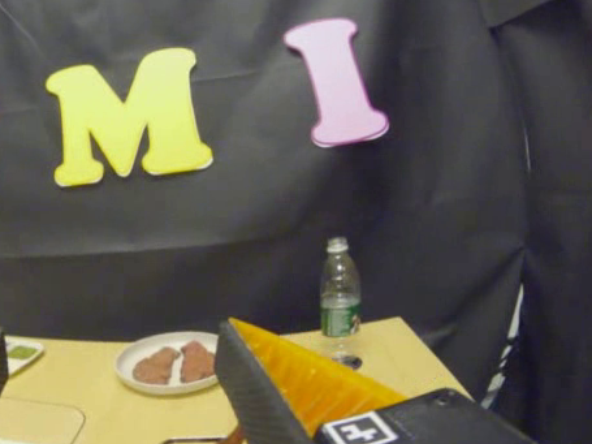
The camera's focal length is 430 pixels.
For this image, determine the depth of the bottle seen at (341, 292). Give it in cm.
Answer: Relative to the camera, the bottle seen at (341, 292) sits at a depth of 61.9 centimetres.
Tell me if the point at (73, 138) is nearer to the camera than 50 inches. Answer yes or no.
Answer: Yes
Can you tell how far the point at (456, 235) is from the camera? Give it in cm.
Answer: Measured from the camera, the point at (456, 235) is 91.5 centimetres away.
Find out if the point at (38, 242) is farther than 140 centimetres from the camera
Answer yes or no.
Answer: No
